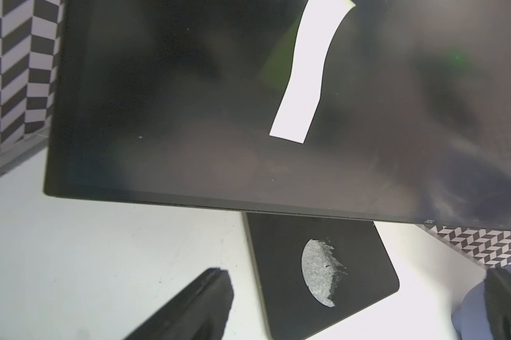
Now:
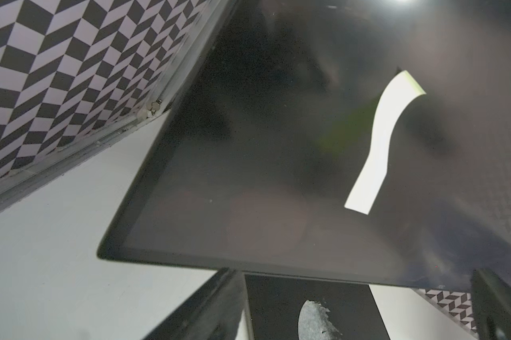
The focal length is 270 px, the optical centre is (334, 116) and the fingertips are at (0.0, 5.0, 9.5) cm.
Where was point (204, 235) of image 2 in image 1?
[150, 172]
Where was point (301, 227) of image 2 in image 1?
[253, 164]
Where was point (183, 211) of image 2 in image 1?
[117, 149]
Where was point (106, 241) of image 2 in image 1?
[47, 179]
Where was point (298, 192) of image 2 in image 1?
[240, 128]
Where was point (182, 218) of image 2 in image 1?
[119, 156]
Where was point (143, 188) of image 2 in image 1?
[61, 126]
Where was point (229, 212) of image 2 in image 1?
[168, 150]
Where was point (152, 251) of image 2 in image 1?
[100, 188]
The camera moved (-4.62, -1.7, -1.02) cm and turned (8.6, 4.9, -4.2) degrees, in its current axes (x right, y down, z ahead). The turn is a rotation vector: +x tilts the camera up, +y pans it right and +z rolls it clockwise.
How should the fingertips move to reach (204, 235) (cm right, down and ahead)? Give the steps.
In image 1: (150, 172)
Lens distortion: small
Without the rotation = (150, 172) rotated by (-8.6, -4.9, 4.2) degrees = (99, 205)
Parallax in x = 99 − 204 = -105 px
Pixels from centre = 99 − 334 = -235 px
Depth = (focal length × move right − pixels from centre × move ahead) ÷ parallax = (270 × (-4.62) − (-235) × (-1.02)) ÷ (-105) = (-1247.4 − 239.7) ÷ (-105) = -1487.1 ÷ (-105) = 14.2 cm
Right of the camera ≈ -6.9 cm
Down from the camera ≈ 5.9 cm
From the fingertips = (right, down, depth) − fingertips = (-6.9, 5.9, 14.2) − (0.0, 5.0, 9.5) = (-6.9, 0.9, 4.7) cm
Between the fingers? no
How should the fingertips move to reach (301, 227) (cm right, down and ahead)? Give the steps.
In image 1: (253, 164)
Lens distortion: small
Without the rotation = (253, 164) rotated by (-8.6, -4.9, 4.2) degrees = (218, 202)
Parallax in x = 218 − 301 = -83 px
Pixels from centre = 218 − 334 = -116 px
Depth = (focal length × move right − pixels from centre × move ahead) ÷ parallax = (270 × (-4.62) − (-116) × (-1.02)) ÷ (-83) = (-1247.4 − 118.32) ÷ (-83) = -1365.72 ÷ (-83) = 16.5 cm
Right of the camera ≈ -2.1 cm
Down from the camera ≈ 6.4 cm
From the fingertips = (right, down, depth) − fingertips = (-2.1, 6.4, 16.5) − (0.0, 5.0, 9.5) = (-2.1, 1.4, 7.0) cm
Between the fingers? no
